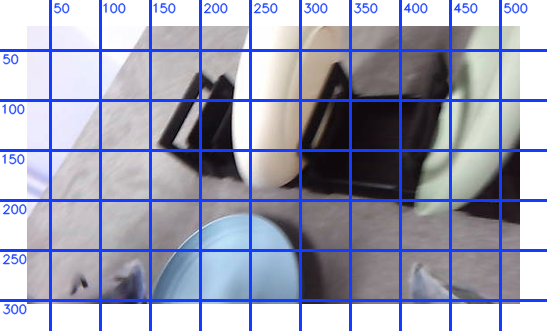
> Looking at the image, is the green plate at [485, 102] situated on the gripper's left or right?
right
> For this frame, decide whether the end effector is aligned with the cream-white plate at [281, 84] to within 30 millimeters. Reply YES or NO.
NO
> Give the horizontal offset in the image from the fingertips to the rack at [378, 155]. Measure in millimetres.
101 to the right
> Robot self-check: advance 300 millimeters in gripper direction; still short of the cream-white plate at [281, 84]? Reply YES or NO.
NO
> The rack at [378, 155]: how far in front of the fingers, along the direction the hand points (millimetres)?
275
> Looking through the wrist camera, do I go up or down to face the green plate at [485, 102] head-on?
up
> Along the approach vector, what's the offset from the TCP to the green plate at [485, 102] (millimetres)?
85
